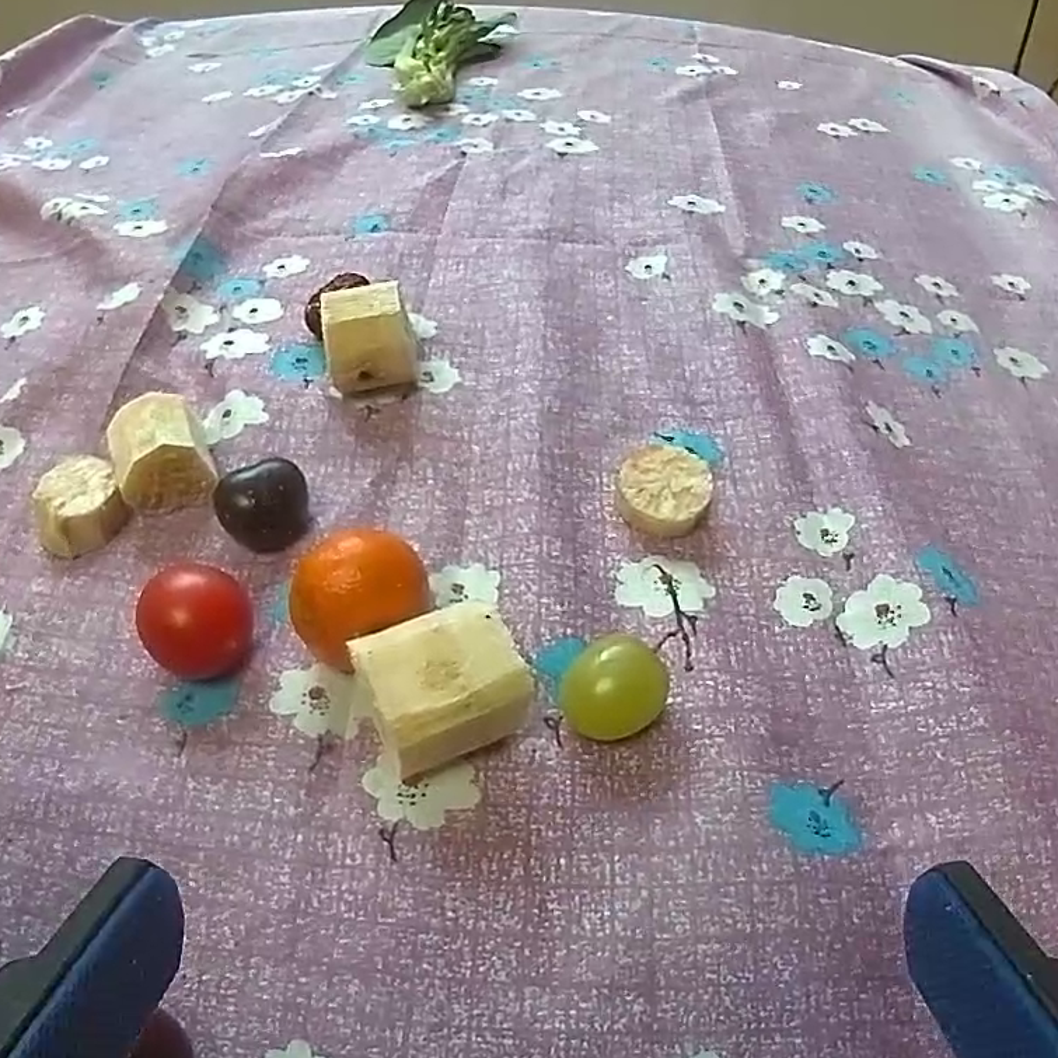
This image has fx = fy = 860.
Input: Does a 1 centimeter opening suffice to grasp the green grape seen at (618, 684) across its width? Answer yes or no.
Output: no
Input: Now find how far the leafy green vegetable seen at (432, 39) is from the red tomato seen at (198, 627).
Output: around 47.5 centimeters
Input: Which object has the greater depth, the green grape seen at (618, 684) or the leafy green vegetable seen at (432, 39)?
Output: the leafy green vegetable
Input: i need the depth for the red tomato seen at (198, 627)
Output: around 20.6 centimeters
